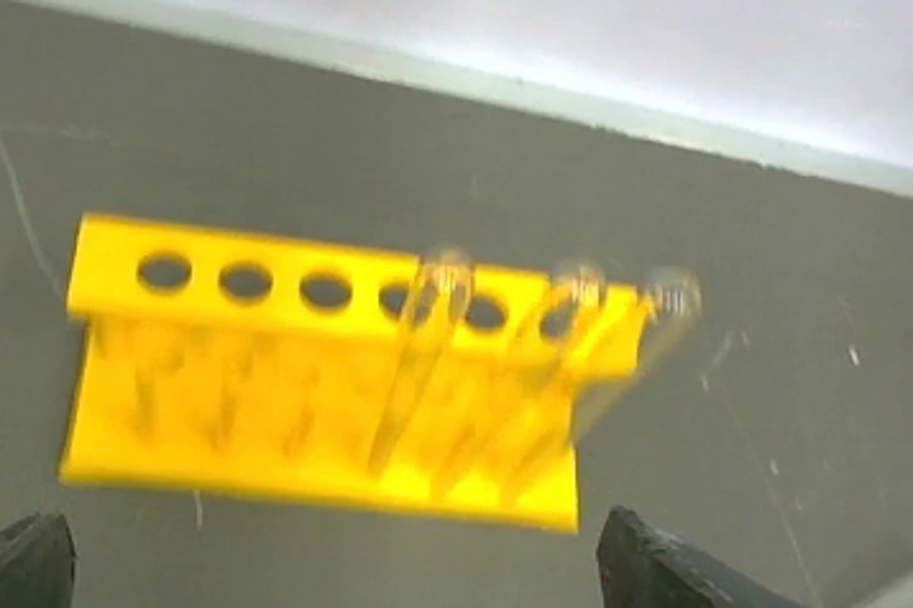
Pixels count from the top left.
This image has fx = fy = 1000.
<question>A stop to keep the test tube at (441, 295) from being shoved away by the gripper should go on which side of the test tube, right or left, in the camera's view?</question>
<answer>right</answer>
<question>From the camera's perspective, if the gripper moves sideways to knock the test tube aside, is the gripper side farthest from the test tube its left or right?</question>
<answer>left</answer>
